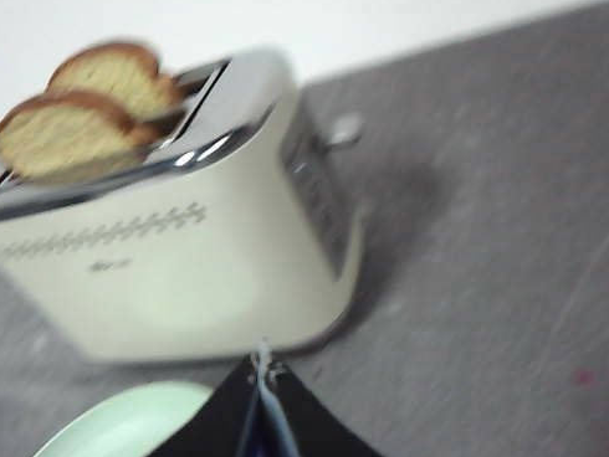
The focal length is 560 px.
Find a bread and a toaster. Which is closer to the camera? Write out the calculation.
Bread: pixel (118, 70), depth: about 38.1 cm
Toaster: pixel (206, 250), depth: about 33.6 cm
Depths: 33.6 < 38.1
Closer to the camera: toaster
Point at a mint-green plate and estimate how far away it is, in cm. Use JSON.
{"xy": [112, 435], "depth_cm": 40.6}
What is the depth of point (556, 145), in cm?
45.8
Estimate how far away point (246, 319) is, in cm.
37.2
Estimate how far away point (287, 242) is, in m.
0.340
